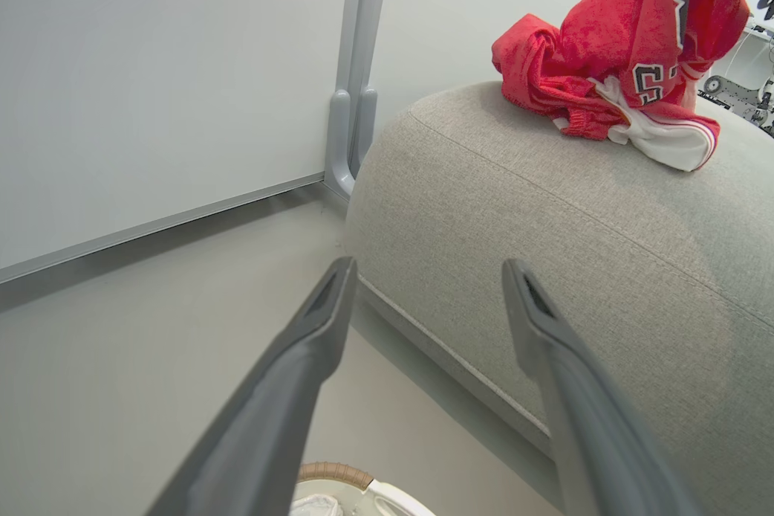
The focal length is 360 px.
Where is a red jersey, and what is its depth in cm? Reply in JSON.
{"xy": [648, 39], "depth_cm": 28.7}
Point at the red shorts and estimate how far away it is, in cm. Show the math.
Pixel: (537, 62)
Edges: (507, 30), (699, 78)
Apparent span = √((699 - 507)² + (78 - 30)²) = 198 px
True span ≈ 17.2 cm
Depth = focal length · true span / apparent span = 360 · 17.2 / 198 = 31.3 cm
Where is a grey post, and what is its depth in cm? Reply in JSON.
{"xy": [351, 105], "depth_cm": 67.8}
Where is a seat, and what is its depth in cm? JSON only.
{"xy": [611, 291], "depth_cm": 29.5}
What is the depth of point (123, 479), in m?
0.344
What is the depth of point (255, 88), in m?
0.515
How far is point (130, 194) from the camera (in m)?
0.464
